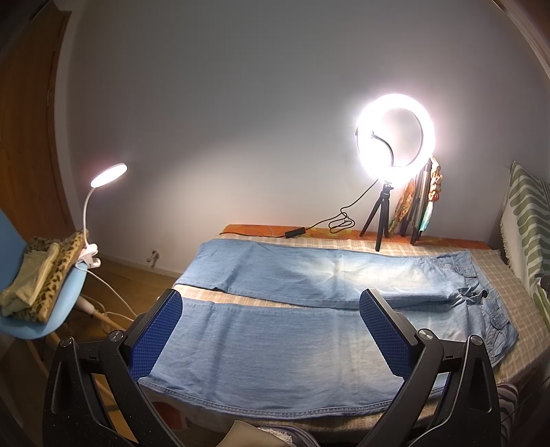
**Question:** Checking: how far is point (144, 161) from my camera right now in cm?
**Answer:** 71.9 cm

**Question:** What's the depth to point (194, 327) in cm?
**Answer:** 35.6 cm

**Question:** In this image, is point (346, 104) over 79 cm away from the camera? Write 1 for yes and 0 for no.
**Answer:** 0

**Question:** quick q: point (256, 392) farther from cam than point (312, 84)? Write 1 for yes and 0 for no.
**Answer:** 0

